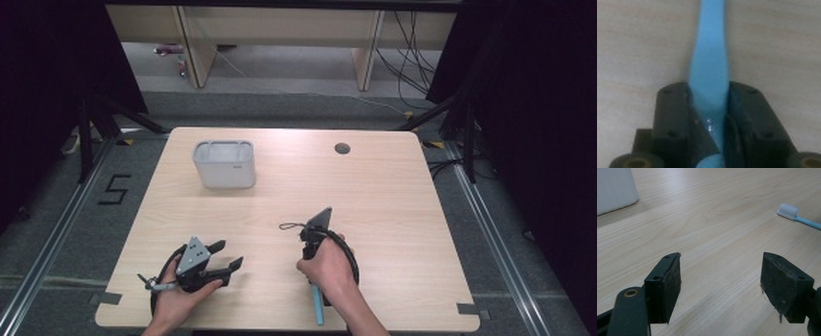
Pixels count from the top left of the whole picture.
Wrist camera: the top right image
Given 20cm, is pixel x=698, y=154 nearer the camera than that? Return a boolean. True
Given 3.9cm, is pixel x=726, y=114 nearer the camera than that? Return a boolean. False
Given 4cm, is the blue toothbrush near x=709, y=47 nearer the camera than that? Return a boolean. False
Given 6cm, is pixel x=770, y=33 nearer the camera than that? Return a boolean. False
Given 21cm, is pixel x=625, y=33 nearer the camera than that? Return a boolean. True
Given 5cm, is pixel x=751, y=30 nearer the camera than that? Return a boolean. False
